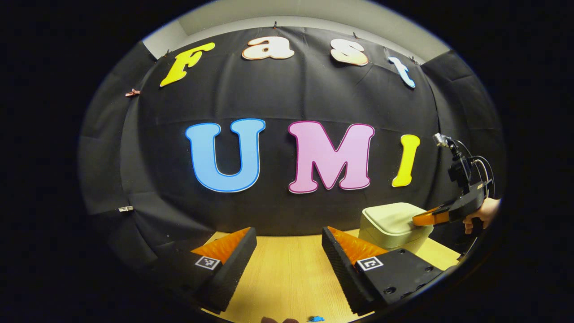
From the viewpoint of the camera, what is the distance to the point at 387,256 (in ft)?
0.189

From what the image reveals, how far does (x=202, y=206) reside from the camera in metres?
0.551

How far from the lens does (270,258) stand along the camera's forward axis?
1.628ft

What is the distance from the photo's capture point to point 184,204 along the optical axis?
53.3cm

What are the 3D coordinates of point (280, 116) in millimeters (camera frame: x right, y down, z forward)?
(-28, -201, 491)

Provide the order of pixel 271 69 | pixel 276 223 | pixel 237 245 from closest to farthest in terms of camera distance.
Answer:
pixel 237 245 < pixel 271 69 < pixel 276 223

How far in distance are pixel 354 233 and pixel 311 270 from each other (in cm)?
33.5

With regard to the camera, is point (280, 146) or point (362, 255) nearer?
point (362, 255)

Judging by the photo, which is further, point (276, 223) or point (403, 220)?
point (276, 223)

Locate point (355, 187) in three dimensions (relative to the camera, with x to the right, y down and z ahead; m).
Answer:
(0.289, 0.103, 0.556)

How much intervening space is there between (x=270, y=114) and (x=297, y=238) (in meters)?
0.671

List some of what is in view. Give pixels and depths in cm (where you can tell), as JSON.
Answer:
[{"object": "small blue scrap", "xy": [316, 319]}, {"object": "cream garbage bin", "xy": [392, 223], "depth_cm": 27.0}, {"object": "wooden table", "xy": [287, 278]}]

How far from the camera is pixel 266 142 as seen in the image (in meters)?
0.501

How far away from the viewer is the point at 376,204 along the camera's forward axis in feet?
1.866

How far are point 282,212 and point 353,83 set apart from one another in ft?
2.386

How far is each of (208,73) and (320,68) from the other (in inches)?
19.46

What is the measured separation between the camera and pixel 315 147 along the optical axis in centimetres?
51.5

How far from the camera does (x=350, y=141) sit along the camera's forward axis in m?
0.524
